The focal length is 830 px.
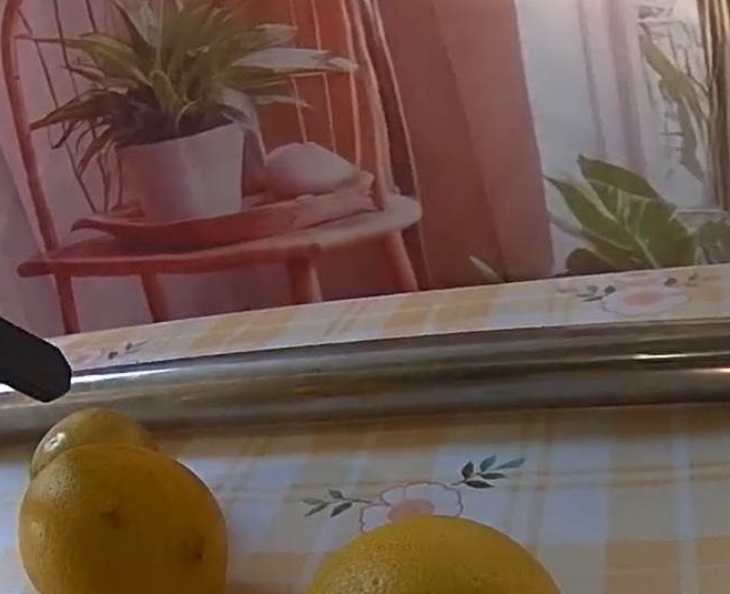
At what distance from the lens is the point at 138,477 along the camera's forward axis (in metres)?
0.203

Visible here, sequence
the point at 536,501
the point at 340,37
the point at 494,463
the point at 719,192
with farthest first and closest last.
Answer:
the point at 340,37 > the point at 719,192 > the point at 494,463 > the point at 536,501

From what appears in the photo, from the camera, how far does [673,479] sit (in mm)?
225

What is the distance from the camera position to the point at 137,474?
20.4 centimetres

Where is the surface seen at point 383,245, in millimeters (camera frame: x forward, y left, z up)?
(745, -16, 46)

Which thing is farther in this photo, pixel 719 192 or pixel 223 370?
pixel 719 192

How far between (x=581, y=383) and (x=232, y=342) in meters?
0.202

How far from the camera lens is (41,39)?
0.765m

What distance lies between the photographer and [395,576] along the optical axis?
11.9 cm

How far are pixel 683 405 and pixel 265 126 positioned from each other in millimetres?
547

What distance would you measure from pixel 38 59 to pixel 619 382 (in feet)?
2.357

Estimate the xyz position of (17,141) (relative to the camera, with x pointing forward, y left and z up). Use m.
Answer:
(0.827, 0.370, 0.178)

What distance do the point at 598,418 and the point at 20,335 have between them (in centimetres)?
18.1

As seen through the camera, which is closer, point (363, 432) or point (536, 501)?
point (536, 501)

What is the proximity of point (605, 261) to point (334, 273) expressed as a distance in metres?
0.245

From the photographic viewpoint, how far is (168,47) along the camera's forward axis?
729mm

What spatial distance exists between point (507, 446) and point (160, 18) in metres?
0.598

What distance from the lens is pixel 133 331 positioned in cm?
47.8

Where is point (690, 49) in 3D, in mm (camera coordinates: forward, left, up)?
(580, -240, 197)

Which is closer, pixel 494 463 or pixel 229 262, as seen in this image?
pixel 494 463

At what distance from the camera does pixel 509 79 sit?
2.130 feet

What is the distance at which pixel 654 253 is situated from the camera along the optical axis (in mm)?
656

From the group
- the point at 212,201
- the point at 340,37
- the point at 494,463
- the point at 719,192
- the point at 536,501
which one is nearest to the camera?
the point at 536,501
